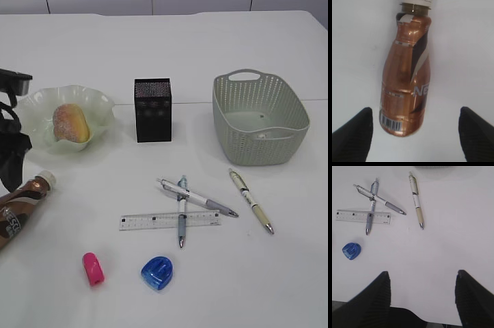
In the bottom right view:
**Question:** For the next grasp on the blue sharpener at [351, 250], shift left or shift right?
**Answer:** left

**Question:** Operator check: the ruler at [363, 216] left or right of TCP?
**Answer:** left

